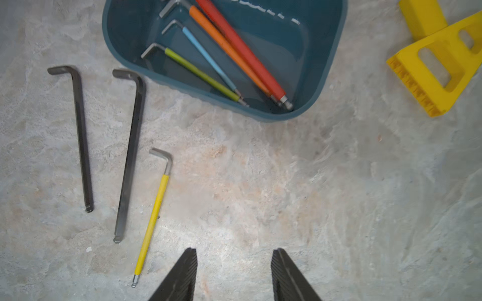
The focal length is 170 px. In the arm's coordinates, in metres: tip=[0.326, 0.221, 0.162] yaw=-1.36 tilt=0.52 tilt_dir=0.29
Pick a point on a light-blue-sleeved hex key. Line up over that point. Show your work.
Light-blue-sleeved hex key: pixel (174, 22)
Spot straight below the gripper: (240, 200)
Offset right in the image: about -0.097 m
Offset up in the image: about 0.236 m
Image right, in the arm's axes = (cos(yaw), sin(yaw)) = (cos(-1.36), sin(-1.36)) = (0.209, -0.978)
Image up, in the arm's axes = (-sin(yaw), cos(yaw)) = (0.978, 0.209)
Move = offset right * image right + offset up * image up = -0.097 * (0.209, -0.978) + 0.236 * (0.978, 0.209) = (0.211, 0.144) m
Goal = tip + move = (0.326, 0.221) + (0.211, 0.144) = (0.537, 0.365) m
Length of the move = sqrt(0.211^2 + 0.144^2) = 0.255 m
Lined up already (within 0.02 m)? 0.255 >= 0.02, so no
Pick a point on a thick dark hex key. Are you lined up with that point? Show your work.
Thick dark hex key: pixel (62, 69)
Spot straight below the gripper: (240, 200)
Offset right in the image: about -0.264 m
Offset up in the image: about 0.176 m
Image right, in the arm's axes = (cos(yaw), sin(yaw)) = (cos(-1.36), sin(-1.36)) = (0.209, -0.978)
Image up, in the arm's axes = (-sin(yaw), cos(yaw)) = (0.978, 0.209)
Move = offset right * image right + offset up * image up = -0.264 * (0.209, -0.978) + 0.176 * (0.978, 0.209) = (0.117, 0.295) m
Goal = tip + move = (0.326, 0.221) + (0.117, 0.295) = (0.443, 0.516) m
Length of the move = sqrt(0.117^2 + 0.295^2) = 0.317 m
Lined up (within 0.02 m)? 0.317 >= 0.02, so no
